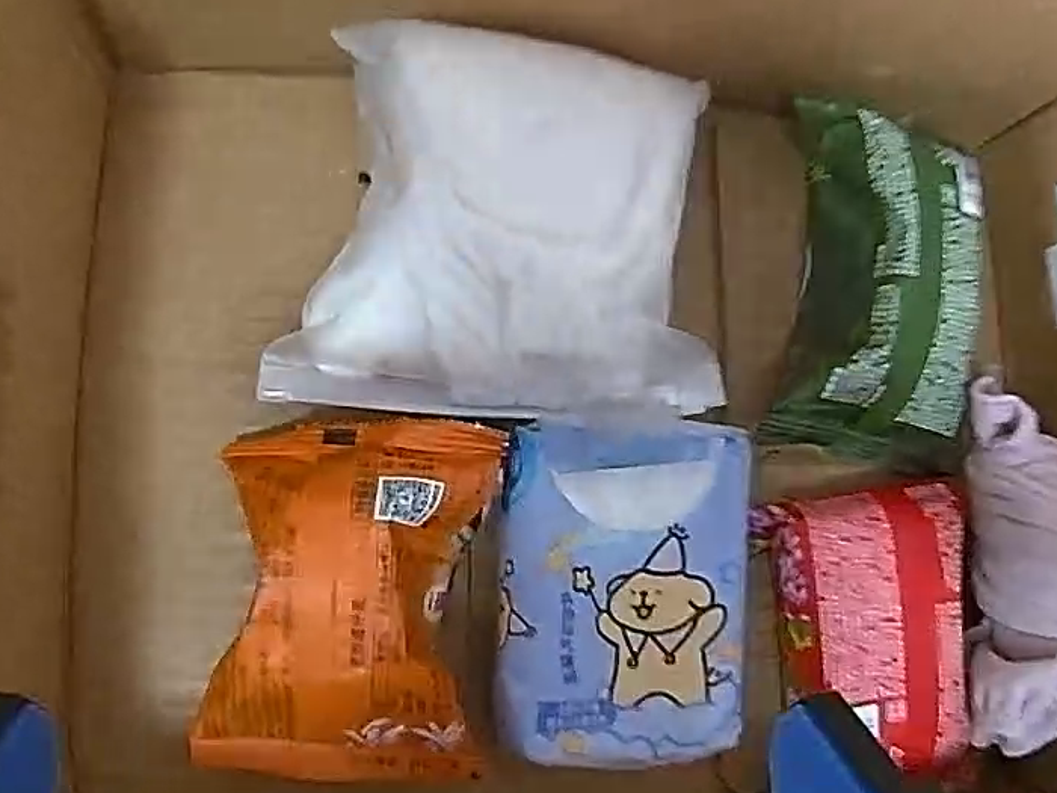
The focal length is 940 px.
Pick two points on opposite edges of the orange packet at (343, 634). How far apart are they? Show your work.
Actual size ≈ 9.9 cm
Endpoints: (333, 783), (359, 416)
Size in the image = sqrt((359 - 333)^2 + (783 - 416)^2) = 368 px
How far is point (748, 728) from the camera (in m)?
0.26
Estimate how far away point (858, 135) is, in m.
0.25
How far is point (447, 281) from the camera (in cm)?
22.7
